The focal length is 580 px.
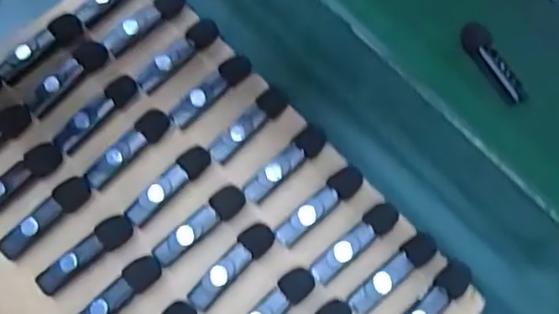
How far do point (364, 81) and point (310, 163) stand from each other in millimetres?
82

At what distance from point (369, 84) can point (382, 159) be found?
5.5 centimetres

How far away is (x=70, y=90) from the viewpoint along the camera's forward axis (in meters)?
0.39

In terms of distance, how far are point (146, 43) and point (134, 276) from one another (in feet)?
0.53

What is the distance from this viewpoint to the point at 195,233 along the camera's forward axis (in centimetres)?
35.7

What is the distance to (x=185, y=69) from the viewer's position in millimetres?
404

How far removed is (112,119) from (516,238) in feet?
0.91

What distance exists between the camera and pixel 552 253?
36.9 centimetres

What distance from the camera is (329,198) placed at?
37.0 cm

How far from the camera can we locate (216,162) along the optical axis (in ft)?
1.24

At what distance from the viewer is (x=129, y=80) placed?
0.40 meters

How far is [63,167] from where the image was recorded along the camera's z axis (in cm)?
38.1

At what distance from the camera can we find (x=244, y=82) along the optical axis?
0.40 meters

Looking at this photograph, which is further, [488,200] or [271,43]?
[271,43]

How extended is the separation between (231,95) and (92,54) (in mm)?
100

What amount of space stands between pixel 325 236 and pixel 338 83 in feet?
0.37

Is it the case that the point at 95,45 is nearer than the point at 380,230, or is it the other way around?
the point at 380,230

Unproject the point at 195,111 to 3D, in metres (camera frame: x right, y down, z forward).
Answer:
(-0.056, -0.031, 0.387)

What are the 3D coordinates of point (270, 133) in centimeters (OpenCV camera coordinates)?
(-0.6, -1.6, 38.5)

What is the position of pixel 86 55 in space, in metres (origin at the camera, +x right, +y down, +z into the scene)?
(-0.133, -0.070, 0.399)

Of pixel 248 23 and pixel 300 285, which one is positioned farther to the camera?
pixel 248 23

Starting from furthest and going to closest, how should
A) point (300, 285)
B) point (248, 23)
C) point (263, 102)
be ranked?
1. point (248, 23)
2. point (263, 102)
3. point (300, 285)

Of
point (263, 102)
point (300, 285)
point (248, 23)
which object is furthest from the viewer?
point (248, 23)
